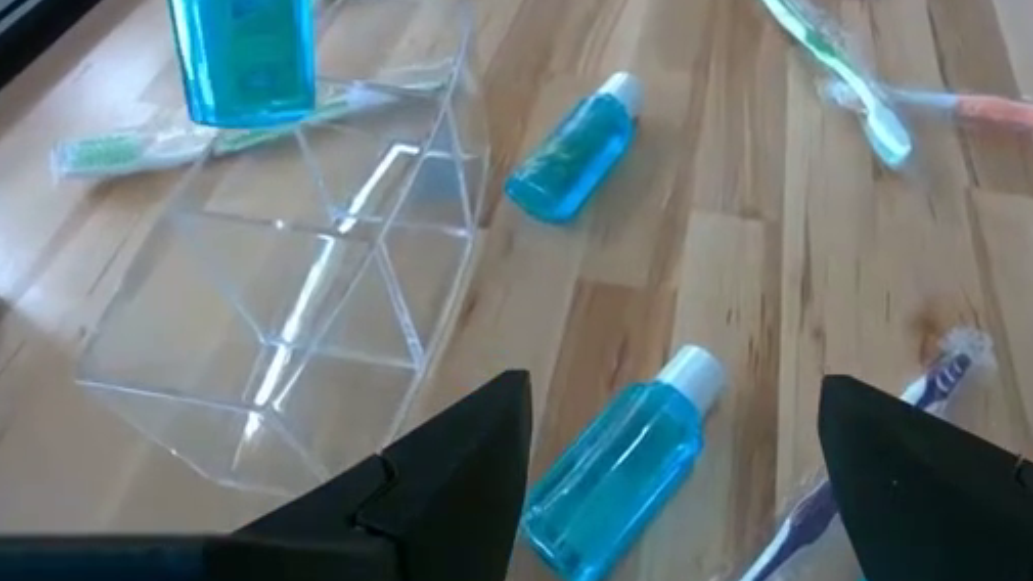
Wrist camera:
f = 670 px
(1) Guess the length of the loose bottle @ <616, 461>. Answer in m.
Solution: 0.096 m
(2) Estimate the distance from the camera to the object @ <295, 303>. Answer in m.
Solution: 0.281 m
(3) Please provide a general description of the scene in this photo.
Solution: A gripper with dark jaws is positioned above a wooden surface. Bottles of blue liquid and toothbrushes in clear wrapping are spread around, along with a transparent container divided into compartments.
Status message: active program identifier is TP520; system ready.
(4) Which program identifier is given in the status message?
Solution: TP520
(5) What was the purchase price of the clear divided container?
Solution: The price of the container cannot be determined from the photo.
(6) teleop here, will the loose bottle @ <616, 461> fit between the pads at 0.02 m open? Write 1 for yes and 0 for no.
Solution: 0
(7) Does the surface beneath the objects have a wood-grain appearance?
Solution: Yes, the surface has a visible wood-grain appearance.
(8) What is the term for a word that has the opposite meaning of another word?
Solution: An antonym
